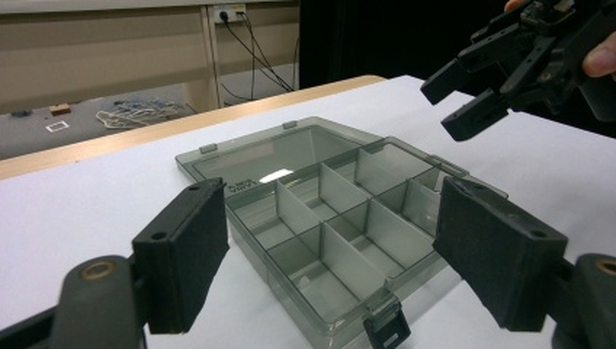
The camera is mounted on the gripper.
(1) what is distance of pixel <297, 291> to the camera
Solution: 0.178 metres
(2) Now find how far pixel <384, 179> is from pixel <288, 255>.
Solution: 0.129 metres
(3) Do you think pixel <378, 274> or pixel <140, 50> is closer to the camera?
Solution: pixel <378, 274>
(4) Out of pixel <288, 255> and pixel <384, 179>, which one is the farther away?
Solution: pixel <384, 179>
